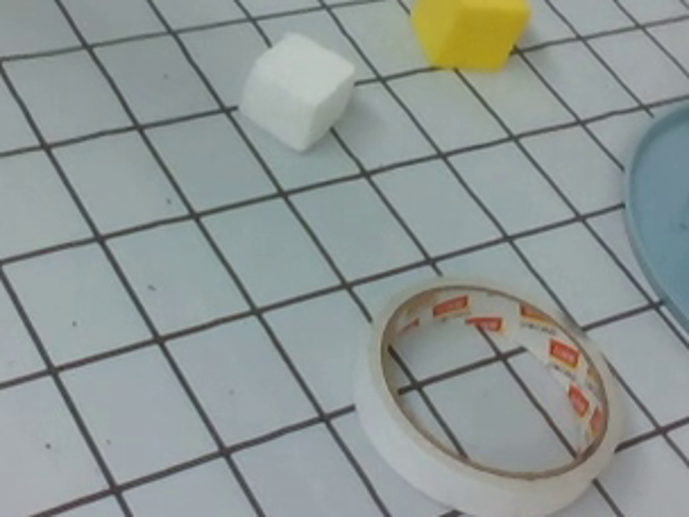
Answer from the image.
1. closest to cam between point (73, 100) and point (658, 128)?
Of point (658, 128) and point (73, 100), the one nearer the lens is point (73, 100).
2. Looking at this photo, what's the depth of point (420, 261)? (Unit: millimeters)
From the lens, point (420, 261) is about 518 mm away.
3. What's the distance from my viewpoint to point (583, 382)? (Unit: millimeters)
Relative to the camera, point (583, 382) sits at a depth of 488 mm.
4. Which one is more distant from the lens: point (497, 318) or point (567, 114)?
In terms of distance to the camera, between point (497, 318) and point (567, 114) the larger belongs to point (567, 114).
